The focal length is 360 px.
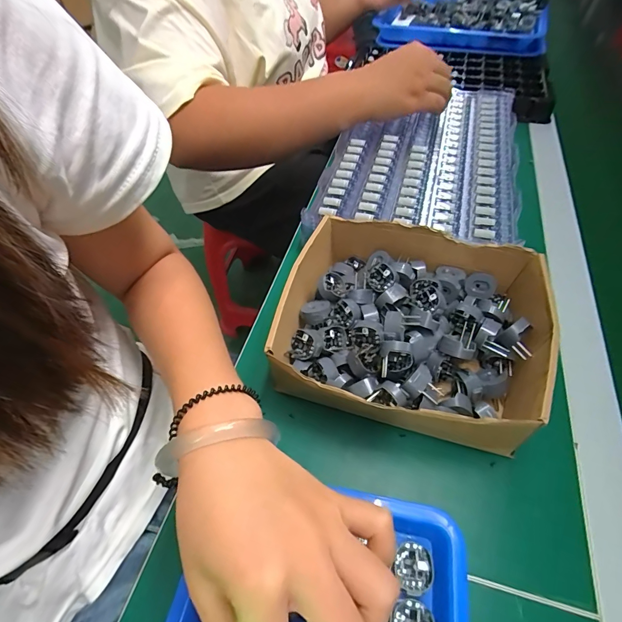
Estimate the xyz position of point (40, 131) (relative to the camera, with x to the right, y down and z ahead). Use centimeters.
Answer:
(-11.0, -7.3, 15.0)

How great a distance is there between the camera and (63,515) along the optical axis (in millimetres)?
249

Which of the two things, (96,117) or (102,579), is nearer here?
(96,117)

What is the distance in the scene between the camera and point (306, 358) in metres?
0.317

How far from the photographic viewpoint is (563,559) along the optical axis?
243 millimetres

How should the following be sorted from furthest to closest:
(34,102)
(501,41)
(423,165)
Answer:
(501,41), (423,165), (34,102)

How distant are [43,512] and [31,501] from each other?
0.040 ft

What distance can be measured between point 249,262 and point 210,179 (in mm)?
673

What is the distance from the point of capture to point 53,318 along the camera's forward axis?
0.495ft

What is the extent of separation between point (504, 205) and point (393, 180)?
0.434ft

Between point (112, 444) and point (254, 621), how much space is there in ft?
0.623

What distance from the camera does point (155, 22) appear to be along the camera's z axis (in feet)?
1.508

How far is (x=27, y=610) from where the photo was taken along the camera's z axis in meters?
0.276

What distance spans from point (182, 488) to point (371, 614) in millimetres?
101

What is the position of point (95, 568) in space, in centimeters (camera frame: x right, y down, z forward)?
(-16.5, 19.7, 28.0)

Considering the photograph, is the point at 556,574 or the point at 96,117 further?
the point at 556,574

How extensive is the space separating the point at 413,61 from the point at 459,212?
236 mm

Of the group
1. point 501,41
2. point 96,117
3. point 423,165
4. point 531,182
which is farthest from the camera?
point 501,41

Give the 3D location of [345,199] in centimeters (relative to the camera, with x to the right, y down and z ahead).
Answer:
(4.2, -13.3, 42.9)

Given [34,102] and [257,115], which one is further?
[257,115]

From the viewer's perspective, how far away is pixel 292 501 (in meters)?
0.168

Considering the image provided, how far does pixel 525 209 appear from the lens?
1.761 ft

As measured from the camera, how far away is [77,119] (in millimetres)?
166
